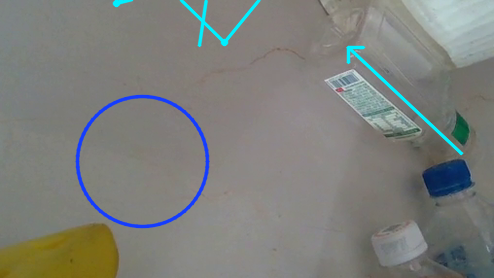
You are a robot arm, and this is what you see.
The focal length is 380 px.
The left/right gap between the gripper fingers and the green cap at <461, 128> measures 11.8 cm to the right.
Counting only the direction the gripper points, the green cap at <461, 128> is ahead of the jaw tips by 18.1 cm.
